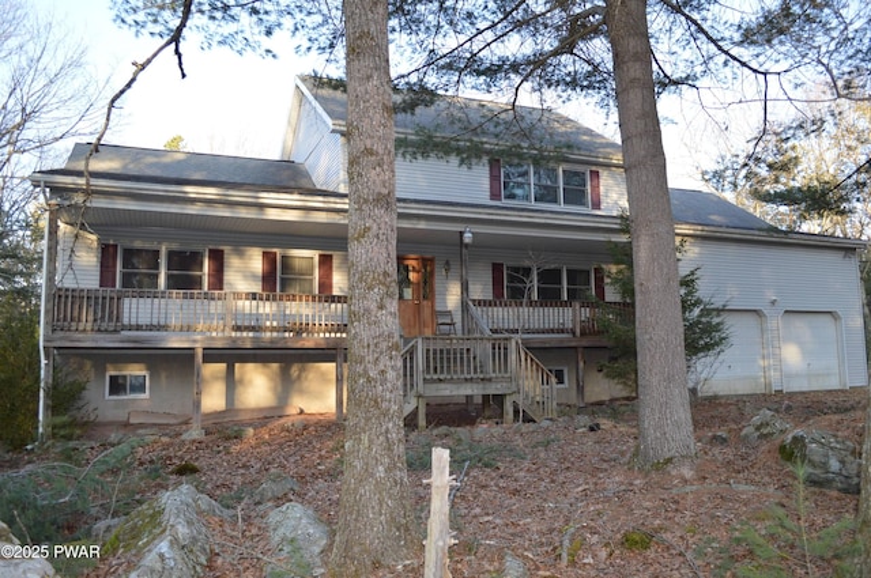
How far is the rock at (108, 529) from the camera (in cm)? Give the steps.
Edge pixels: (94, 540), (124, 516)
True size ≈ 33.2 cm
Size in pixels = √((124 - 94)² + (540 - 516)²) = 38 px
Focal length ≈ 700 px
Distance = focal length · true size / size in pixels = 700 · 33.2 / 38 = 611.6 cm
